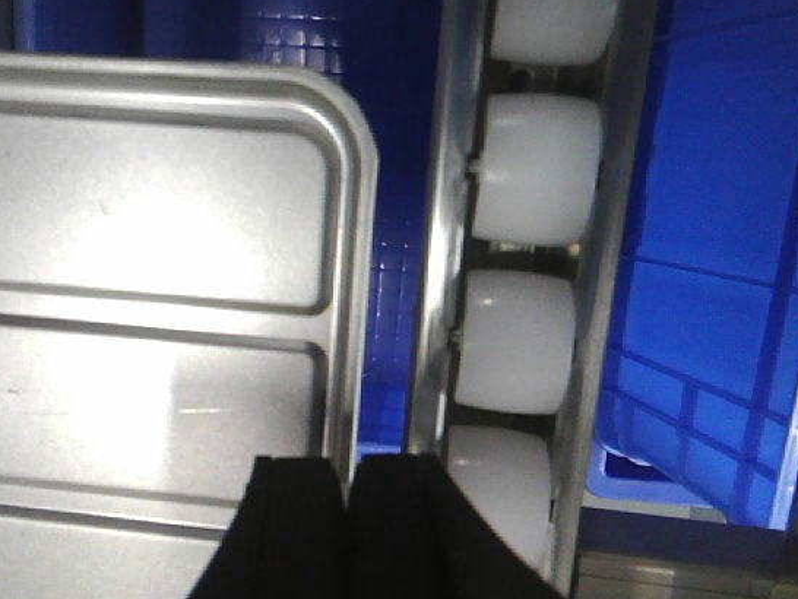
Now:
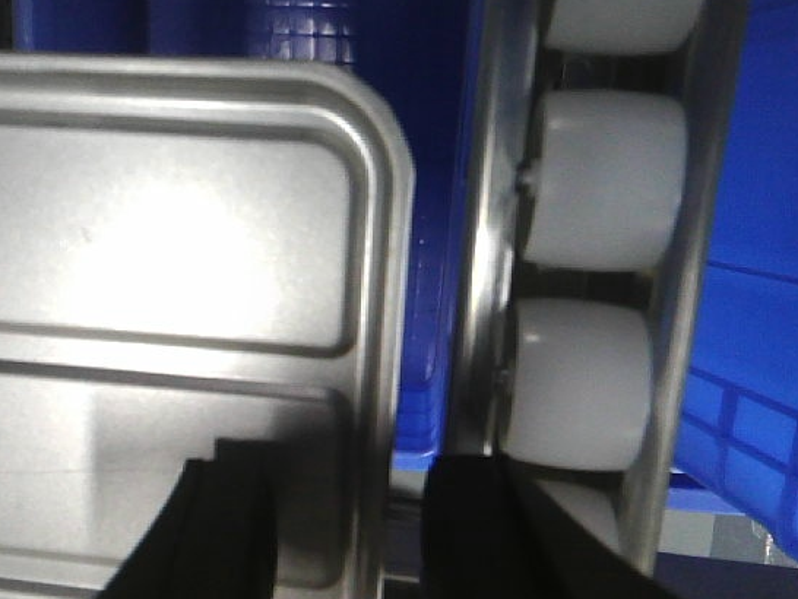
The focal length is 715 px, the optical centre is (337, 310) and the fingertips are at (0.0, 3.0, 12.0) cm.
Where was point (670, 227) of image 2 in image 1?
[588, 208]
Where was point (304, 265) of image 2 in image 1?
[288, 236]
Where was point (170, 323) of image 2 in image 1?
[175, 290]
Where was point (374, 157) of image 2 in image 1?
[346, 145]
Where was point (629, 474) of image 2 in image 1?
[559, 417]
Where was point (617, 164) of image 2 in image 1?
[545, 154]
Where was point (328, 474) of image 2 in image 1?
[305, 416]
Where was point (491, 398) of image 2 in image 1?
[446, 355]
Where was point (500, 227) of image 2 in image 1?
[453, 207]
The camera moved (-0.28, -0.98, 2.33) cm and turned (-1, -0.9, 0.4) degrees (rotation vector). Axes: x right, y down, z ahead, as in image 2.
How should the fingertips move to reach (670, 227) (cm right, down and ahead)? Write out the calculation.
Same point in image 1: (588, 208)
Lens distortion: small
Corrected for the turn = (588, 208) rotated by (1, 0.9, -0.4) degrees = (601, 193)
Disparity in x = 601 - 670 = -69 px
Pixels from centre = 601 - 337 = 264 px
Depth = (focal length * move right - pixels from centre * move ahead) / disparity = (715 * (-0.28) - 264 * 2.33) / (-69) = (-200.2 - 615.12) / (-69) = -815.32 / (-69) = 11.8 cm
Right of the camera = (x - centre x) * depth / focal length = (670 - 337) * 11.8 / 715 = 5.5 cm
Down from the camera = (y - centre y) * depth / focal length = (227 - 310) * 11.8 / 715 = -1.4 cm
From the fingertips = (right, down, depth) - fingertips = (5.5, -1.4, 11.8) - (0.0, 3.0, 12.0) = (5.5, -4.4, -0.2) cm
Would the fingertips close on that exact spot? no
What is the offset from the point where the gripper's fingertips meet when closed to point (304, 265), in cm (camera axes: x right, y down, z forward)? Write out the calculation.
Same point in image 1: (288, 236)
Lens distortion: small
Corrected for the turn = (288, 236) rotated by (1, 0.9, -0.4) degrees = (299, 224)
Disparity in y = 224 - 265 = -41 px
Pixels from centre = 224 - 310 = -86 px
Depth = (focal length * move down - pixels from centre * move ahead) / disparity = (715 * (-0.98) - (-86) * 2.33) / (-41) = (-700.7 - (-200.38)) / (-41) = -500.32 / (-41) = 12.2 cm
Right of the camera = (x - centre x) * depth / focal length = (304 - 337) * 12.2 / 715 = -0.6 cm
Down from the camera = (y - centre y) * depth / focal length = (265 - 310) * 12.2 / 715 = -0.8 cm
From the fingertips = (right, down, depth) - fingertips = (-0.6, -0.8, 12.2) - (0.0, 3.0, 12.0) = (-0.6, -3.8, 0.2) cm
Would the fingertips close on that exact spot? no
